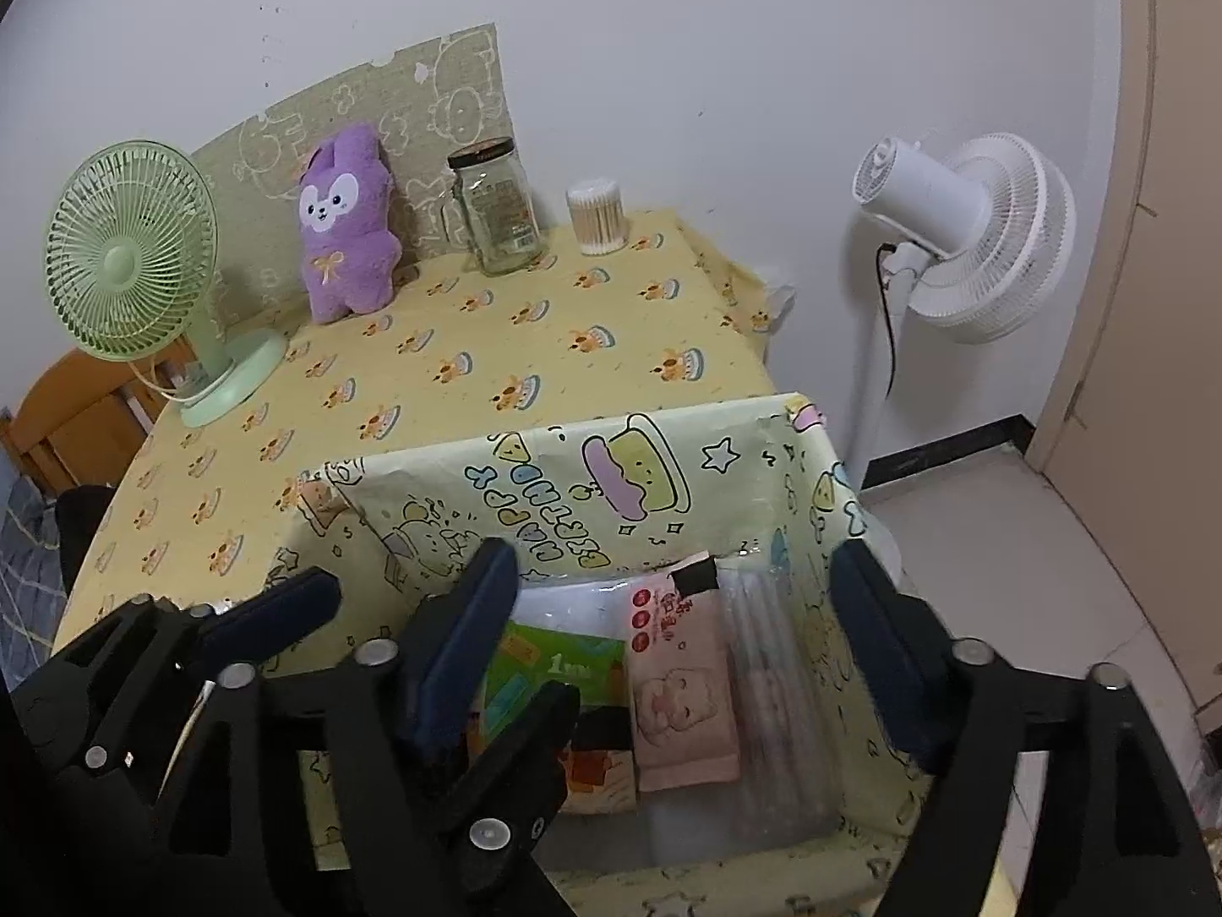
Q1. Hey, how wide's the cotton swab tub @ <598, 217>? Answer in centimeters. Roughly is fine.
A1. 6 centimeters

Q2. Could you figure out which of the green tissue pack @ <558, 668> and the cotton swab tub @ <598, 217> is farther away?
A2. the cotton swab tub

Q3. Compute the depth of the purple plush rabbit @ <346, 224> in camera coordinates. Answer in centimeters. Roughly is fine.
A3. 47 centimeters

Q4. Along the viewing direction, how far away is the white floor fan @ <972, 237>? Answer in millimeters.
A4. 525 millimeters

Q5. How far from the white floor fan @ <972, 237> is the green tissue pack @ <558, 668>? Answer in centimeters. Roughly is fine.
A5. 61 centimeters

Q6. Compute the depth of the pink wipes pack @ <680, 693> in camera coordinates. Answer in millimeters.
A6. 168 millimeters

